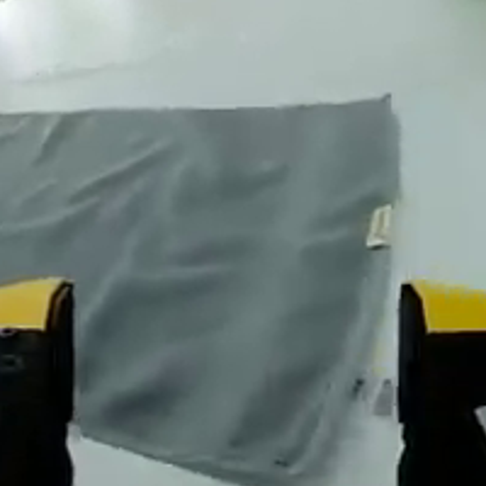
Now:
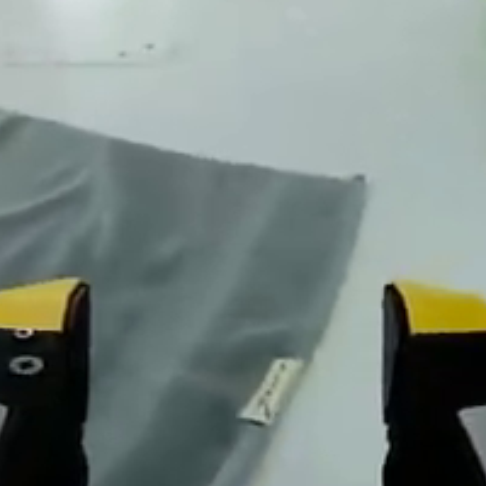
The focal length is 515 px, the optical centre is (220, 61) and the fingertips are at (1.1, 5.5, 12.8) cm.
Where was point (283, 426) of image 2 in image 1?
[398, 242]
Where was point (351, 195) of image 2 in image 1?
[386, 106]
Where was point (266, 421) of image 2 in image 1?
[386, 243]
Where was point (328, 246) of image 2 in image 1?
[383, 135]
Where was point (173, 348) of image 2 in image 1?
[297, 223]
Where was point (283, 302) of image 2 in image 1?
[365, 174]
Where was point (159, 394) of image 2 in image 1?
[299, 254]
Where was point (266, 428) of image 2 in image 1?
[388, 248]
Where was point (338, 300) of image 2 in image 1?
[401, 165]
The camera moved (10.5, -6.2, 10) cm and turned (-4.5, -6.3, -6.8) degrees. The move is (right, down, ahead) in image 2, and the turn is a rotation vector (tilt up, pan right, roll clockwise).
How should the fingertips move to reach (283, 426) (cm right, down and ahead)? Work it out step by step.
Match in image 1: (398, 242)
Lens distortion: too large to triangulate
Depth by eye ≈ 19.7 cm
Right of the camera ≈ 2.9 cm
Down from the camera ≈ 17.3 cm
Offset = (right, down, depth) - fingertips = (2.9, 17.3, 19.7) - (1.1, 5.5, 12.8) = (1.8, 11.8, 6.9) cm
Between the fingers? no
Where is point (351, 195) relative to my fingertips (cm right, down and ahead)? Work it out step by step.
Match in image 1: (386, 106)
Lens distortion: small
With the camera's turn undone = (386, 106) rotated by (4.5, 6.3, 6.8) degrees = (445, 90)
Parallax in y = 90 - 195 = -105 px
Pixels from centre = 90 - 61 = 29 px
Depth = (focal length * move down - pixels from centre * move ahead) / parallax = (515 * (-6.2) - 29 * 10) / (-105) = (-3193 - 290) / (-105) = -3483 / (-105) = 33.2 cm
Right of the camera ≈ 8.8 cm
Down from the camera ≈ 9.1 cm
Offset = (right, down, depth) - fingertips = (8.8, 9.1, 33.2) - (1.1, 5.5, 12.8) = (7.7, 3.6, 20.4) cm
Between the fingers? no
